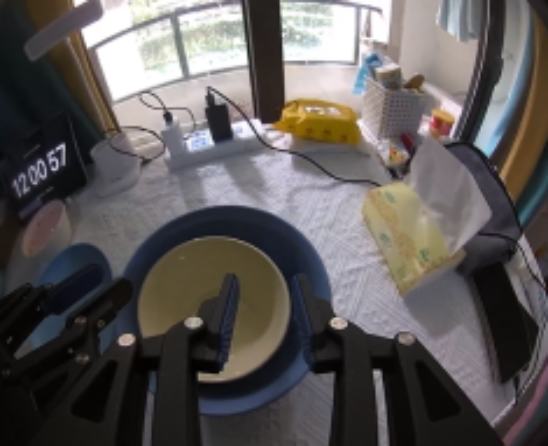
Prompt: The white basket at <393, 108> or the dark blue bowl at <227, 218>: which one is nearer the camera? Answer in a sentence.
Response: Of the white basket at <393, 108> and the dark blue bowl at <227, 218>, nearest the camera position is the dark blue bowl.

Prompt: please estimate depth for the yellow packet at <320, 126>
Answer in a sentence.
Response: The range from the camera to the yellow packet at <320, 126> is 33.5 cm.

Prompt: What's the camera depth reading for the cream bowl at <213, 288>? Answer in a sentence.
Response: Seen from the camera, the cream bowl at <213, 288> lies at a depth of 19.4 cm.

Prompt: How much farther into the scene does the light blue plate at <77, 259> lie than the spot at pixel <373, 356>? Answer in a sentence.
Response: The light blue plate at <77, 259> is more remote from the camera than the spot at pixel <373, 356> by 16.0 cm.

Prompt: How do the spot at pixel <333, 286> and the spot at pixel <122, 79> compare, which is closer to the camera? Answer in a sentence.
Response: Of the two, the spot at pixel <333, 286> and the spot at pixel <122, 79>, the one nearest the camera is the spot at pixel <333, 286>.

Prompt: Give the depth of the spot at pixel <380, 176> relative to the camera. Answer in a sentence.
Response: In this image, the depth of the spot at pixel <380, 176> is roughly 32.9 cm.

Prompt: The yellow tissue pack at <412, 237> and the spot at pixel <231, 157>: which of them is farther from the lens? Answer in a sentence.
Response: In terms of distance to the camera, between the yellow tissue pack at <412, 237> and the spot at pixel <231, 157> the larger belongs to the spot at pixel <231, 157>.

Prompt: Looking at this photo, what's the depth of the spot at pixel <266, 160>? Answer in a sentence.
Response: The estimated depth of the spot at pixel <266, 160> from the camera is 36.4 cm.

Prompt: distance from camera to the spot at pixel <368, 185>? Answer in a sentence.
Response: The camera is separated from the spot at pixel <368, 185> by 31.8 cm.

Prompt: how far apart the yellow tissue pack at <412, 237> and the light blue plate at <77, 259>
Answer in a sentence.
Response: A string stretched from the yellow tissue pack at <412, 237> to the light blue plate at <77, 259> would measure 42.5 cm.

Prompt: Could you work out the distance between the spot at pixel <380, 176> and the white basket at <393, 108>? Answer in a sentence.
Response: Measured in 3D, the distance from the spot at pixel <380, 176> to the white basket at <393, 108> is 12.6 cm.

